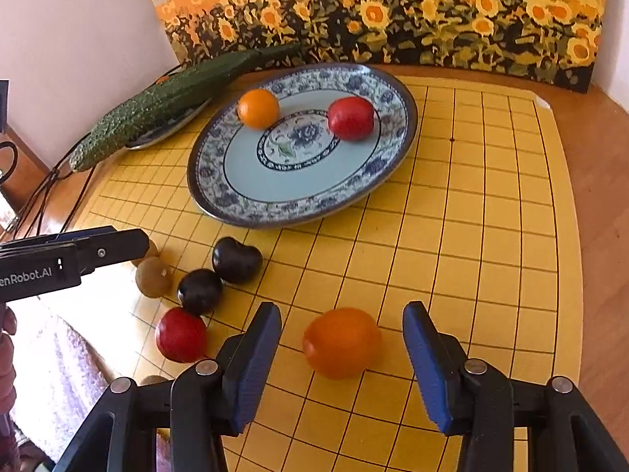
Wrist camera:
1. From the camera's viewpoint, on which side of the long green bumpy gourd is the red fruit @ x=352, y=116 not located: left or right?
Left.
2. Cutting a taut straight cable from the camera to each object, which object, the red fruit @ x=352, y=116 or the orange fruit @ x=343, y=339, gets the shorter cable?
The orange fruit.
3. To drag a cursor across this photo from the orange fruit @ x=343, y=339 to the long green bumpy gourd, which way would you move the mouse, left or right?
Left.
4. If the picture were mirrored top-to-bottom, would the orange fruit @ x=343, y=339 then sit nearer the top edge than the long green bumpy gourd?
Yes.
